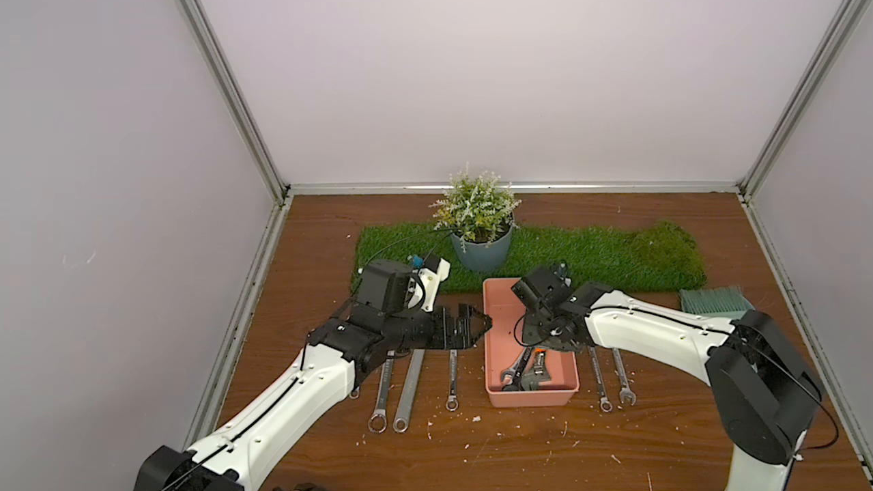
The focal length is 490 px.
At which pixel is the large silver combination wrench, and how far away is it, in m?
(401, 423), 0.865 m
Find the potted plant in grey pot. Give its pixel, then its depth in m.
(478, 208), 0.949 m
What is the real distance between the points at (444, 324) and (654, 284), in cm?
52.4
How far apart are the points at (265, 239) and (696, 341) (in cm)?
102.8
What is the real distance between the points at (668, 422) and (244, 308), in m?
0.889
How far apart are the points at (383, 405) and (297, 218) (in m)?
0.543
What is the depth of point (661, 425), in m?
0.864
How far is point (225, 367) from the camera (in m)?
0.983
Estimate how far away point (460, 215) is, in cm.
96.0
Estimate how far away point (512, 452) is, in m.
0.838
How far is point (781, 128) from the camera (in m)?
1.094
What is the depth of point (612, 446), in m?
0.843
